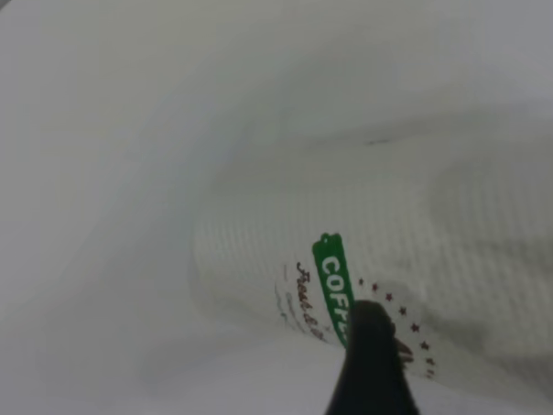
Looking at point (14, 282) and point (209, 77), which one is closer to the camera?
point (209, 77)

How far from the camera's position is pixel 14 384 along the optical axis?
1.023 ft

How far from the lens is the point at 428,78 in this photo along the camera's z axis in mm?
235

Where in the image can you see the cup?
(283, 261)

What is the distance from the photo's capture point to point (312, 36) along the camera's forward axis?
256 mm

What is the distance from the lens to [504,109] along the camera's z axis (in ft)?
0.735

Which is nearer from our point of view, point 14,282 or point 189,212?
point 189,212

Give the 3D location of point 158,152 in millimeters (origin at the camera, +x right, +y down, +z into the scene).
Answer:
(-60, -28, 285)

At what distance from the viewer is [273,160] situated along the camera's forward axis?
0.257 meters

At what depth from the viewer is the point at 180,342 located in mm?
274

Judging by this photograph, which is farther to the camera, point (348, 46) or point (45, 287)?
point (45, 287)

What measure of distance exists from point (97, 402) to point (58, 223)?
0.097 metres

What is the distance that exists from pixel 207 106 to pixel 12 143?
12.6 cm

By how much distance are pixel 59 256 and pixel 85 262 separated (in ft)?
0.058

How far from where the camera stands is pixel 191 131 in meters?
0.278

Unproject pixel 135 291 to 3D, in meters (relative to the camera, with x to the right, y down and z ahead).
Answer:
(-0.071, 0.043, 0.285)

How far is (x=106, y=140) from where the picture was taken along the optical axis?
0.977 feet
